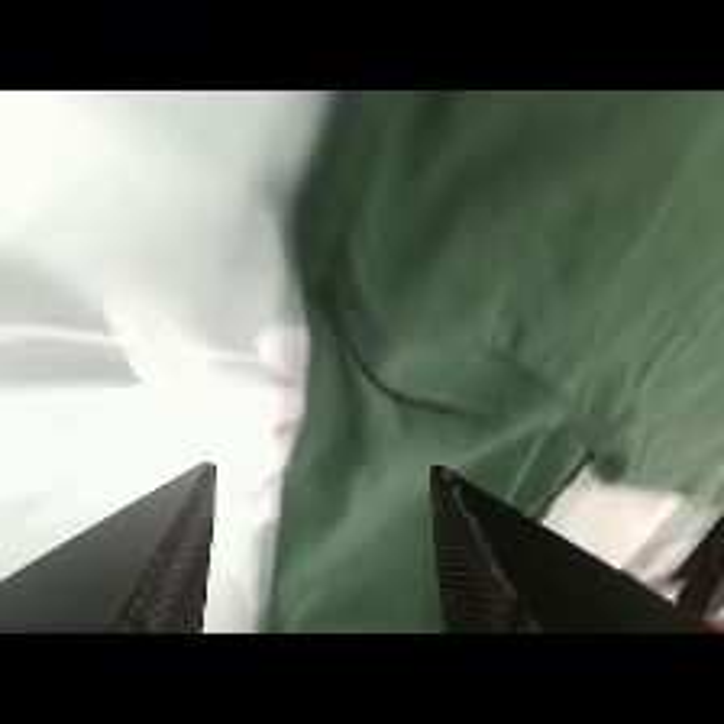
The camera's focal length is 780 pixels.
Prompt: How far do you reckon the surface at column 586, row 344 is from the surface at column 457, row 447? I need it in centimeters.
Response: 6.8 centimeters

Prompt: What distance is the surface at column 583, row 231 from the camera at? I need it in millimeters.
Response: 253 millimeters

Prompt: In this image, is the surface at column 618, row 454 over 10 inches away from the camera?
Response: yes

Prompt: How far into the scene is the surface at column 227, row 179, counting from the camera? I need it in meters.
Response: 0.154 meters

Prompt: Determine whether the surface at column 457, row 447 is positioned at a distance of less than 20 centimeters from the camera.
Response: no

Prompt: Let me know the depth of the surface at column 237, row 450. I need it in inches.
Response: 8.2 inches

